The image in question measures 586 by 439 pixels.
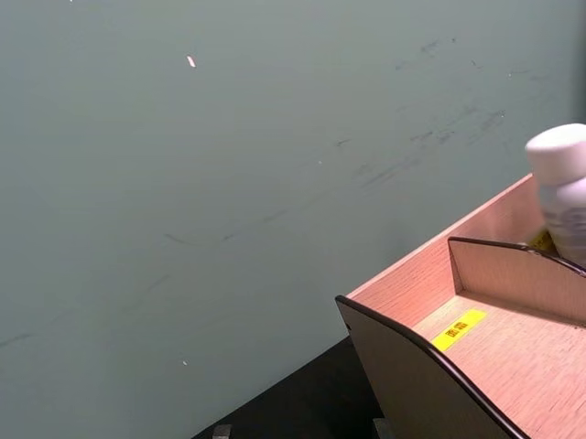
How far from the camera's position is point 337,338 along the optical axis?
44.1 centimetres

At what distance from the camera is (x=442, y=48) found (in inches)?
17.65

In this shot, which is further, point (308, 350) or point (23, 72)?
point (308, 350)

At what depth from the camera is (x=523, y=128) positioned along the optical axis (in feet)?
1.650

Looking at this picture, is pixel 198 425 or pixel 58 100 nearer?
pixel 58 100

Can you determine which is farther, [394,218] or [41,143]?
[394,218]

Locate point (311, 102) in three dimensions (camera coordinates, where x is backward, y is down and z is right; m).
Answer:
(-0.400, -0.124, 0.019)

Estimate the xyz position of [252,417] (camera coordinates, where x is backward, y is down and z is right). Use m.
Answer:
(-0.388, 0.220, -0.046)

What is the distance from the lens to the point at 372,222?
43.8 cm

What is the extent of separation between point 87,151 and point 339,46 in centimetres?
28.5

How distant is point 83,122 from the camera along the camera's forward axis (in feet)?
1.088

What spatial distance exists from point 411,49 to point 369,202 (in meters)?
0.193

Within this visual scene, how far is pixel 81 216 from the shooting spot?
0.338 metres

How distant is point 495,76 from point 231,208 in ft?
1.293

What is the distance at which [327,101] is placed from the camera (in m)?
0.406

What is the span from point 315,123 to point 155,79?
17.1cm

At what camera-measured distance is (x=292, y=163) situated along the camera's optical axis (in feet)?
1.311

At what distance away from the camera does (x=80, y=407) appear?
13.86 inches

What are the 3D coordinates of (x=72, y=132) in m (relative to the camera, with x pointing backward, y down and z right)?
(-0.330, -0.076, -0.204)

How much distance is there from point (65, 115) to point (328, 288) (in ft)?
1.057

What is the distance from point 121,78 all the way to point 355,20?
0.260 metres
